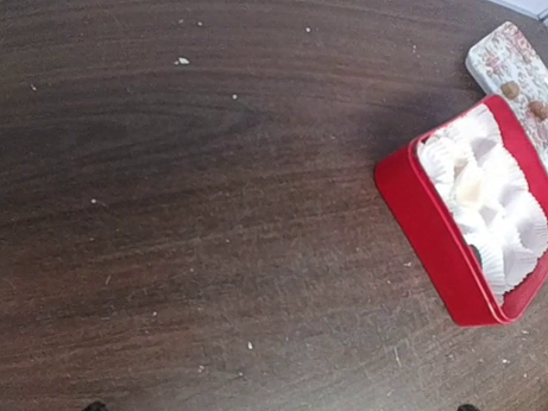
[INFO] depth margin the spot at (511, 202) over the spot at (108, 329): 0.147 m
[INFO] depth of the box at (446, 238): 0.306 m
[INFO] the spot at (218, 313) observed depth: 0.274 m
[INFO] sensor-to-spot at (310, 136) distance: 0.343 m
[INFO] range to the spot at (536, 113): 0.493 m
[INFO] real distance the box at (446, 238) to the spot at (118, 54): 0.312 m
